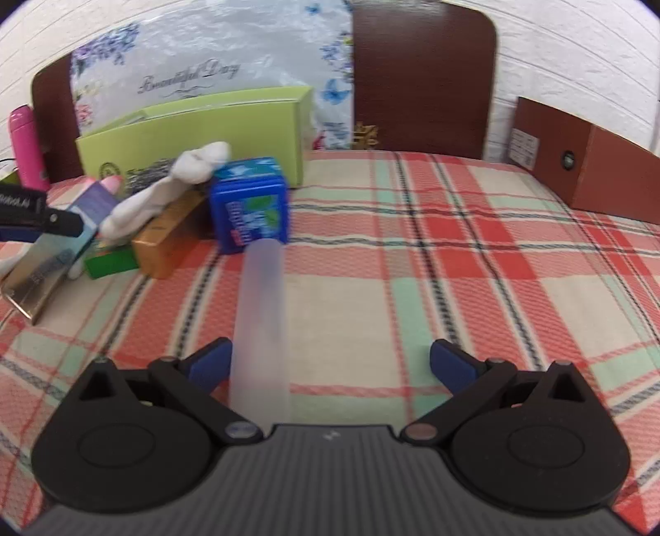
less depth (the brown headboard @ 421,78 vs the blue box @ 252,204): The blue box
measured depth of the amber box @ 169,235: 0.19 m
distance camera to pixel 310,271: 0.21 m
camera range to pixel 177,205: 0.22 m
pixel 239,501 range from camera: 0.04 m
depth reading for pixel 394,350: 0.16 m
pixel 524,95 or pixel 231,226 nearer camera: Pixel 231,226
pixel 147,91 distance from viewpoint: 0.35 m
